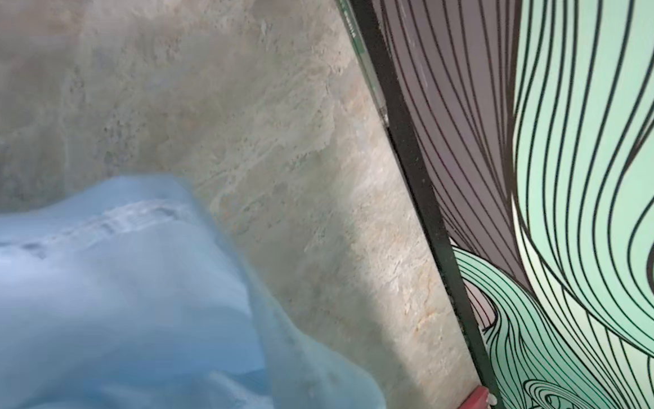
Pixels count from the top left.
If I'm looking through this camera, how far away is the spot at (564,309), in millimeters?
About 325 millimeters.
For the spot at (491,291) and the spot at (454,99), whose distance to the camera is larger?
The spot at (491,291).
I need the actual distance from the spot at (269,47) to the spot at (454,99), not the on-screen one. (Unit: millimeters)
About 129 millimeters.
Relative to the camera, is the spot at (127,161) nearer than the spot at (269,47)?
Yes.
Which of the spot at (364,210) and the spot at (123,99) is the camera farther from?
The spot at (364,210).
